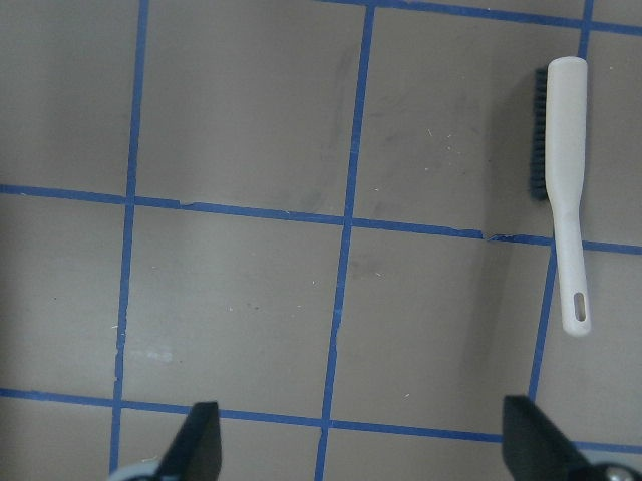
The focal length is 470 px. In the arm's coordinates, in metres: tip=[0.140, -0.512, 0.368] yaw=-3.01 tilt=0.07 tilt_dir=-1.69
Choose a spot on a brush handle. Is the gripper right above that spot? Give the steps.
Brush handle: at (565, 134)
Where the gripper would land: (331, 279)
Offset right in the image ≈ 0.233 m
Offset up in the image ≈ 0.146 m
Image right, in the arm's axes = (cos(yaw), sin(yaw)) = (cos(-3.01), sin(-3.01)) = (-0.991, -0.131)
Image up, in the arm's axes = (-sin(yaw), cos(yaw)) = (0.131, -0.991)
Move = offset right · image right + offset up · image up = 0.233 · (-0.991, -0.131) + 0.146 · (0.131, -0.991) = (-0.212, -0.175) m
New position = tip + move = (0.140, -0.512) + (-0.212, -0.175) = (-0.072, -0.687) m
Distance to move = √((-0.212)² + (-0.175)²) = 0.275 m
Lined up (within 0.02 m)? 0.275 ≥ 0.02, so no
